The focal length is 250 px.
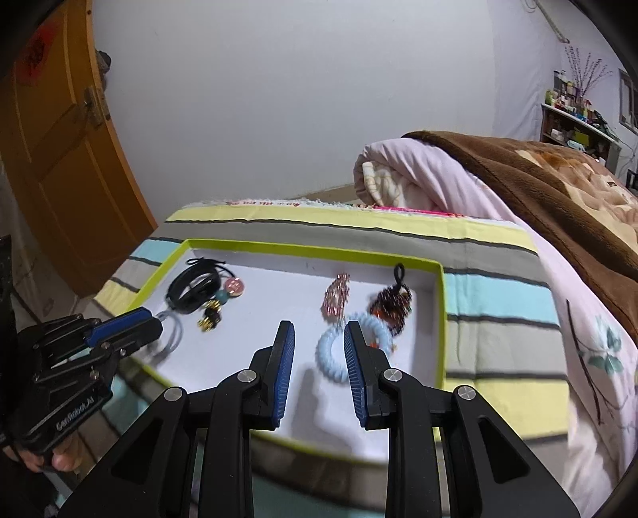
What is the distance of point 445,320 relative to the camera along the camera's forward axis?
0.14 meters

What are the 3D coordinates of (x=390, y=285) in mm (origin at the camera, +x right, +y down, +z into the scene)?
(64, 16, 208)

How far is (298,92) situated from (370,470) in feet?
4.00

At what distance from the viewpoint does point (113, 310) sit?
24.0cm

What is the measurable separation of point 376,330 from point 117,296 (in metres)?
0.34

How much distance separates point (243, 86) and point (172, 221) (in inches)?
33.53

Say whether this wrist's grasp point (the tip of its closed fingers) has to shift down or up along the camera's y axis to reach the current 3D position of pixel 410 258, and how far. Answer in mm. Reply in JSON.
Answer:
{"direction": "up", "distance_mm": 44}

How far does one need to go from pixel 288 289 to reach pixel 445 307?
0.14 m

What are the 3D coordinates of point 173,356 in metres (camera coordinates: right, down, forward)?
(-0.131, 0.080, 0.186)

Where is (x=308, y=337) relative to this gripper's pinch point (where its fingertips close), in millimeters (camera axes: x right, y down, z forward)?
(-9, 18, 58)

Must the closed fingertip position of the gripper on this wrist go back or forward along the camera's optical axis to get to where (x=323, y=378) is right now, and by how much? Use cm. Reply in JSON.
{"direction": "forward", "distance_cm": 3.1}

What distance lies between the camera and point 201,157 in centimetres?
102.6

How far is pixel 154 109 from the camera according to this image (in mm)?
787

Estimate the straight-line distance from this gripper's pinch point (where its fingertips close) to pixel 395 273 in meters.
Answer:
0.08

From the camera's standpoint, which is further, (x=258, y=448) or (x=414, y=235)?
(x=414, y=235)

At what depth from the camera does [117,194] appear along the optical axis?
0.71 m

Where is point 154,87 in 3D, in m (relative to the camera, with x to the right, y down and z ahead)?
(-0.755, -0.836, 0.713)

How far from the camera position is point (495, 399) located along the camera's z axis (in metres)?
0.12

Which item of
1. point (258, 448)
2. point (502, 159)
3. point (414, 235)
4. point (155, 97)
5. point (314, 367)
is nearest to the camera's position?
point (258, 448)

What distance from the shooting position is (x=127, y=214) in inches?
30.94

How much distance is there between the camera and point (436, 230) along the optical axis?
0.26 meters

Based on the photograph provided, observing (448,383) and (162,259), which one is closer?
(448,383)

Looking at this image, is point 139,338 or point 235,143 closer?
point 139,338

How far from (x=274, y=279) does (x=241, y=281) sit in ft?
0.11

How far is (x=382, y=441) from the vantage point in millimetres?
121

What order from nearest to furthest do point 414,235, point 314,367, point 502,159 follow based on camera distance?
point 314,367 < point 414,235 < point 502,159

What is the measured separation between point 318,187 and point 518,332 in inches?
48.02
